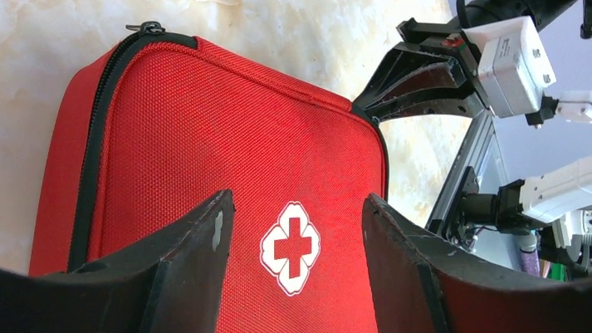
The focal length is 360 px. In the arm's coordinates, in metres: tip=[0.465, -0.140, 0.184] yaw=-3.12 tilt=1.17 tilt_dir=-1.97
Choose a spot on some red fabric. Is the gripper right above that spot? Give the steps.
Red fabric: pixel (219, 124)
Going straight down, the gripper lands at: (142, 202)
Gap right in the image ~ 0.006 m
Gap up in the image ~ 0.045 m
Image right, in the arm's axes = (cos(yaw), sin(yaw)) = (cos(-3.12), sin(-3.12)) = (-1.000, -0.022)
Image up, in the arm's axes = (-sin(yaw), cos(yaw)) = (0.022, -1.000)
Move = gap right * image right + gap up * image up = 0.006 * (-1.000, -0.022) + 0.045 * (0.022, -1.000) = (-0.005, -0.045) m
New position = tip + move = (0.465, -0.140) + (-0.005, -0.045) = (0.460, -0.185) m
Distance to move = sqrt((-0.005)**2 + (-0.045)**2) = 0.045 m
Lined up (within 0.02 m)? 0.045 >= 0.02, so no
